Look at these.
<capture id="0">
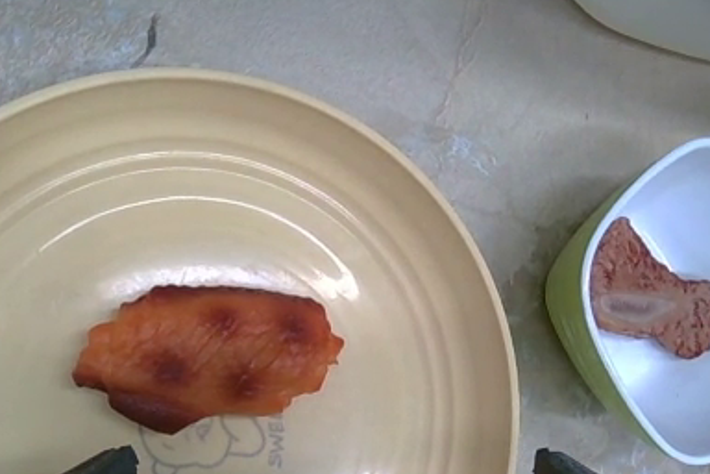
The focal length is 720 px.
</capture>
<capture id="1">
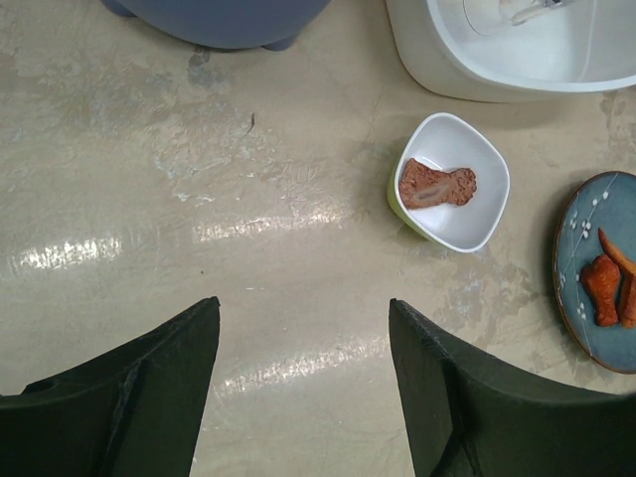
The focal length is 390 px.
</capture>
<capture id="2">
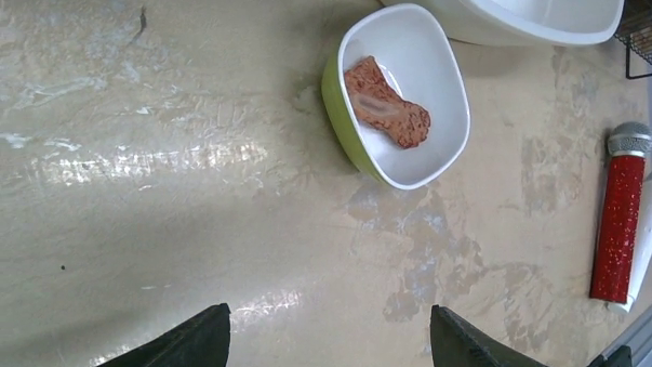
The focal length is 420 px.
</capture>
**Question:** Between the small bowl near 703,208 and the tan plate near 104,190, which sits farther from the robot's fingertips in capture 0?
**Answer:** the small bowl

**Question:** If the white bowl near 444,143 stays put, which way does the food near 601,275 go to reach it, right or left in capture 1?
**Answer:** left

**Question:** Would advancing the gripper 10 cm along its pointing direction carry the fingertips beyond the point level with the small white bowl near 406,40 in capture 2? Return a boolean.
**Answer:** false

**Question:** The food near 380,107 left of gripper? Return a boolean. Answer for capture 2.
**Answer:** false

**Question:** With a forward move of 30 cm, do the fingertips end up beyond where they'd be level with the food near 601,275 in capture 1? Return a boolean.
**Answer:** true

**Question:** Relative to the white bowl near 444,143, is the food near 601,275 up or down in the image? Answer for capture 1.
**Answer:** down

